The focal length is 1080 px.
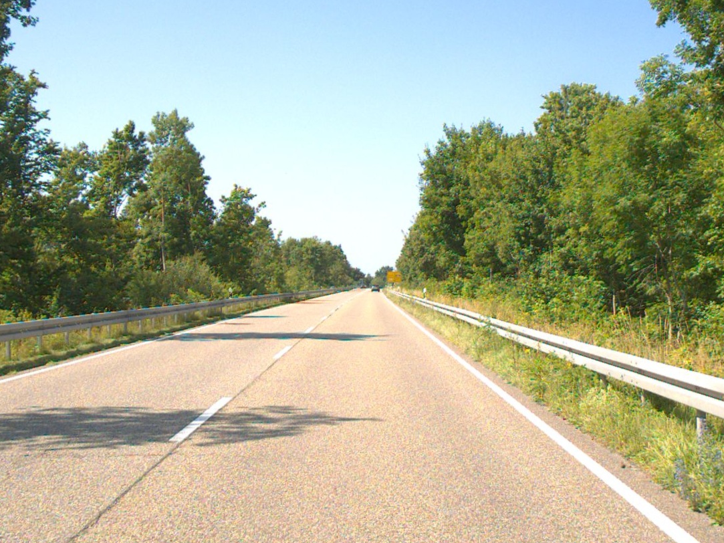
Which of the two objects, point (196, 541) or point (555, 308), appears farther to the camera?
point (555, 308)

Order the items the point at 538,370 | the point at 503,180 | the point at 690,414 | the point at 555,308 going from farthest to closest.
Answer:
1. the point at 503,180
2. the point at 555,308
3. the point at 538,370
4. the point at 690,414

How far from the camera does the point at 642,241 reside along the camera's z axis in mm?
29552

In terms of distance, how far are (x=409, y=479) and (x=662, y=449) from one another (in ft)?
7.15

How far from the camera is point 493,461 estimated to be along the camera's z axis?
375 inches

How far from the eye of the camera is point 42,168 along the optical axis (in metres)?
53.5

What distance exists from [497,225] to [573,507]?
45.0 metres

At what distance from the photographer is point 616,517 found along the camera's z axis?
277 inches

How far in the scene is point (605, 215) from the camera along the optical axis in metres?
30.5

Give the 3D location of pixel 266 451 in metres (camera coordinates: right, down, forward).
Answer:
(-0.87, 1.56, 9.89)

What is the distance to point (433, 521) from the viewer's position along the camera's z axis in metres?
7.00

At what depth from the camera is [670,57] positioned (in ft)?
75.2

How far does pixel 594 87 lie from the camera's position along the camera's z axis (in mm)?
56734

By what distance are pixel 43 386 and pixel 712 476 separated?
1113 cm

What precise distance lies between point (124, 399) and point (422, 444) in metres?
5.45

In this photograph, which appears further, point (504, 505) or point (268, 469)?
point (268, 469)

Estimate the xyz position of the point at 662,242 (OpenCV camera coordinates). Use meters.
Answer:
(8.41, -0.78, 29.98)

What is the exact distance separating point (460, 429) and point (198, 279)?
6080 cm

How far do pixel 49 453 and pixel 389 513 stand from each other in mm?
3901

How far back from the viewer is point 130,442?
10.5 m

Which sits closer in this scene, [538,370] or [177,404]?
[177,404]

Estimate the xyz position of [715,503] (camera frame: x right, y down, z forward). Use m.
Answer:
(2.42, 1.52, 7.32)

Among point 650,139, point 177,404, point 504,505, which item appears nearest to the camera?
point 504,505
